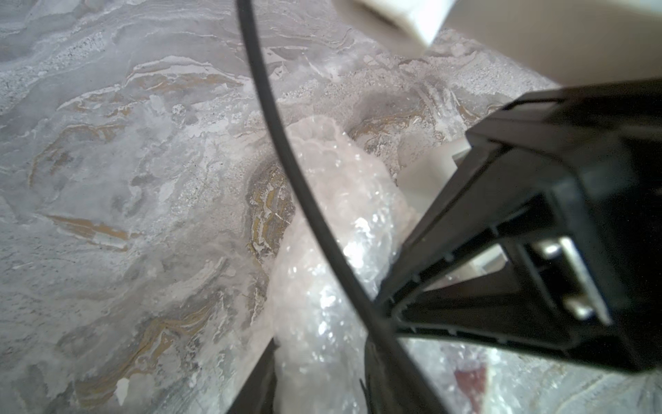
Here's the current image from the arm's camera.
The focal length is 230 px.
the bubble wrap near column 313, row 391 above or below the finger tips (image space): below
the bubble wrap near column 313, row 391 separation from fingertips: 1.7 centimeters
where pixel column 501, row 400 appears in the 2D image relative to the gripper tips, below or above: below
